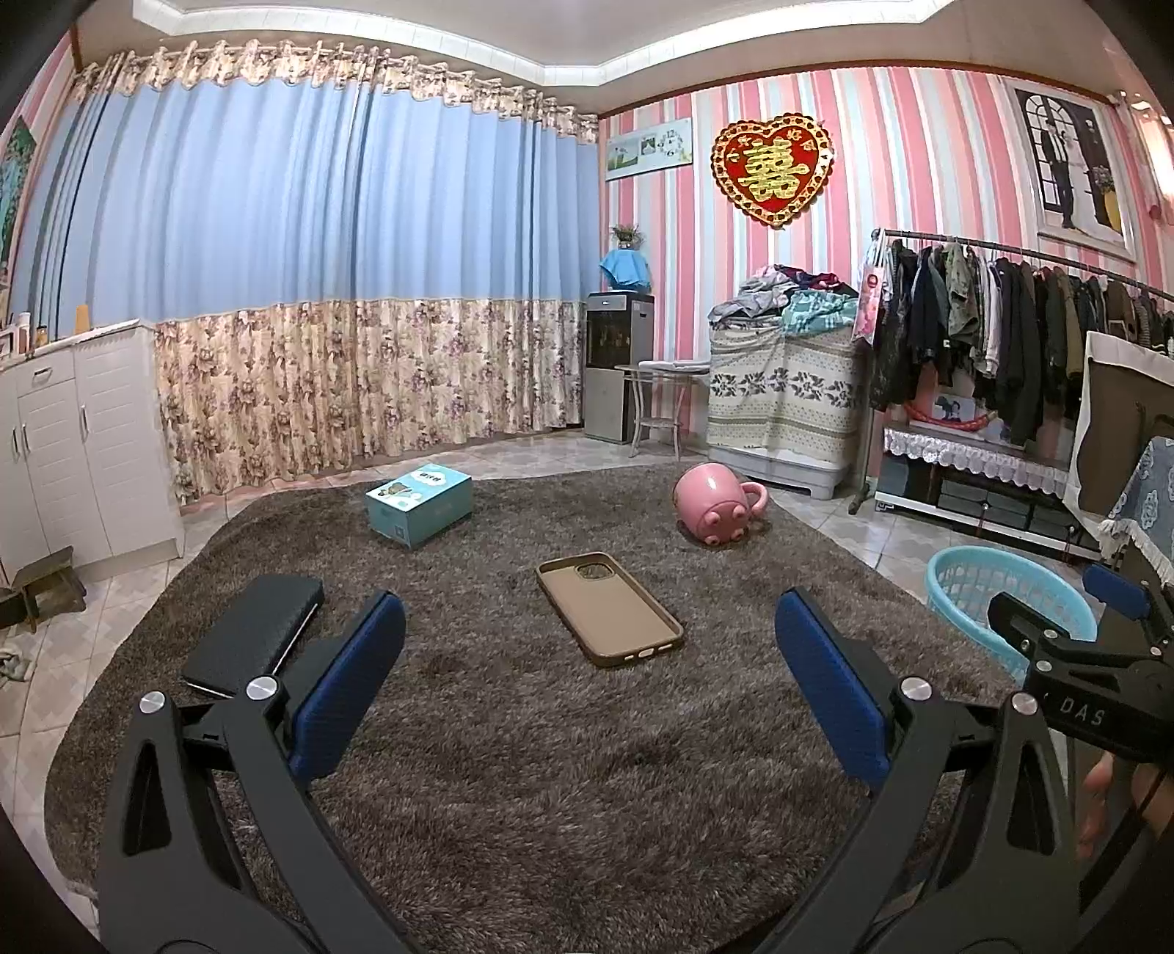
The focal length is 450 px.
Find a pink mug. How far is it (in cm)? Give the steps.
Position in the image: (715, 502)
Edge pixels: (675, 486), (753, 524)
Apparent size = sqrt((753 - 675)^2 + (524 - 486)^2) = 87 px
True size: about 9.7 cm
Depth = focal length * true size / apparent size = 450 * 9.7 / 87 = 50.2 cm
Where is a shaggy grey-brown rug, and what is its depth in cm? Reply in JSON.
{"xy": [528, 778], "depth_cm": 19.7}
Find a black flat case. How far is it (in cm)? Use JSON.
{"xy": [253, 635], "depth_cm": 26.4}
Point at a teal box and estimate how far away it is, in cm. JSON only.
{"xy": [420, 504], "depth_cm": 45.7}
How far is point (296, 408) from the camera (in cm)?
205.0
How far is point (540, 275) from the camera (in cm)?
292.9
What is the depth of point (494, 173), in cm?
248.6
